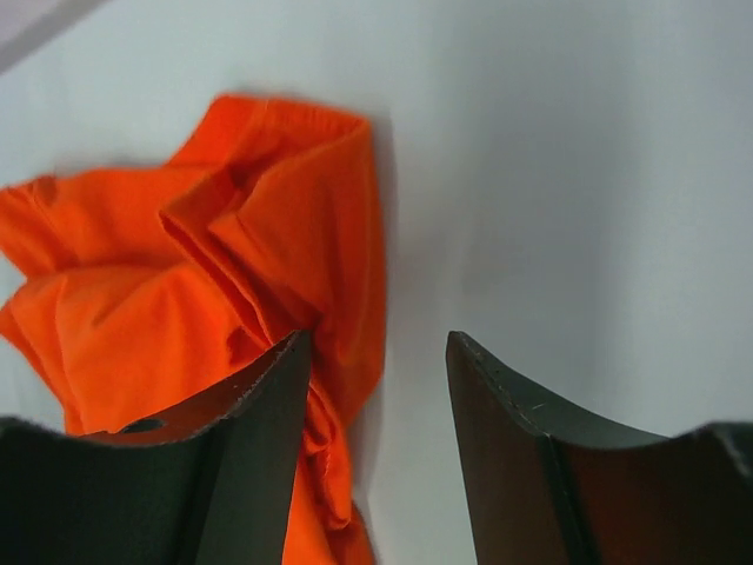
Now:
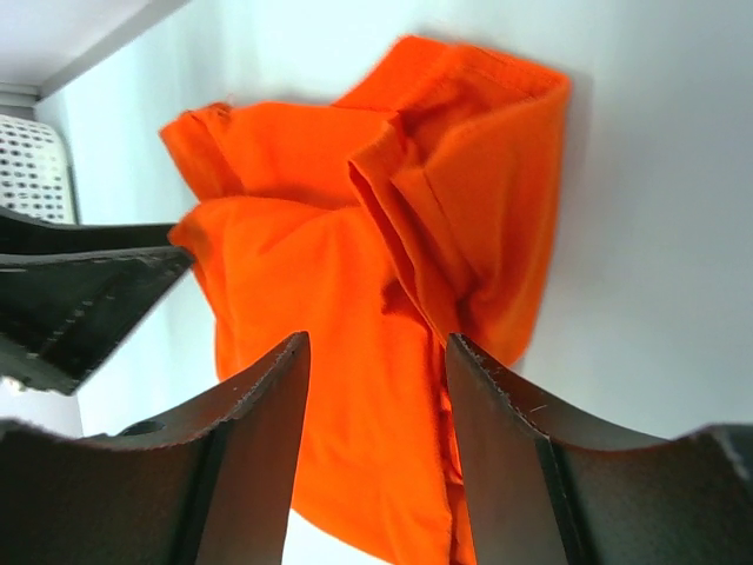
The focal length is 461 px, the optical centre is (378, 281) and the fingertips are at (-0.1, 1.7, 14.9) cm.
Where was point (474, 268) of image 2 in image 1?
[310, 302]
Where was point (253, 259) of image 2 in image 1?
[89, 332]
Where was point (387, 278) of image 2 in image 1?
[229, 327]
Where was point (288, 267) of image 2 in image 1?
[133, 334]
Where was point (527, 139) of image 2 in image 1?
[335, 177]
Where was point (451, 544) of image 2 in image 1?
out of view
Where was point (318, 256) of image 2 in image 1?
[157, 317]
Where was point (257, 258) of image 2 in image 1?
[93, 330]
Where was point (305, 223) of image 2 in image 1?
[140, 285]
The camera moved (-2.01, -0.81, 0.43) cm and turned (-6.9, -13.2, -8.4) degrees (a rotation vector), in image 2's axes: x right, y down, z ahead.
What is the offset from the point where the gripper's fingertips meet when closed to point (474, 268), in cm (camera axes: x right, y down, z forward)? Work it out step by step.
Match in image 1: (310, 302)
Lens distortion: small
Without the rotation = (310, 302) rotated by (6.9, 13.2, 8.4) degrees = (418, 244)
Disparity in x = 418 - 474 = -56 px
Pixels from centre = 418 - 378 = 40 px
Depth = (focal length * move right - pixels from centre * move ahead) / disparity = (461 * (-2.01) - 40 * 0.43) / (-56) = (-926.61 - 17.2) / (-56) = -943.81 / (-56) = 16.9 cm
Right of the camera = (x - centre x) * depth / focal length = (474 - 378) * 16.9 / 461 = 3.5 cm
Down from the camera = (y - centre y) * depth / focal length = (268 - 281) * 16.9 / 461 = -0.5 cm
From the fingertips = (right, down, depth) - fingertips = (3.5, -0.5, 16.9) - (-0.1, 1.7, 14.9) = (3.6, -2.2, 2.0) cm
Is that point where the fingertips would close? no
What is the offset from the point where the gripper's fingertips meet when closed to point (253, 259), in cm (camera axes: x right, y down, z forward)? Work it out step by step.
Match in image 1: (89, 332)
Lens distortion: small, but the parallax is too slight for a reliable depth
Depth ~ 22.6 cm
Right of the camera = (x - centre x) * depth / focal length = (253 - 378) * 22.6 / 461 = -6.1 cm
Down from the camera = (y - centre y) * depth / focal length = (259 - 281) * 22.6 / 461 = -1.1 cm
From the fingertips = (right, down, depth) - fingertips = (-6.1, -1.1, 22.6) - (-0.1, 1.7, 14.9) = (-6.0, -2.8, 7.7) cm
Is that point where the fingertips would close? no
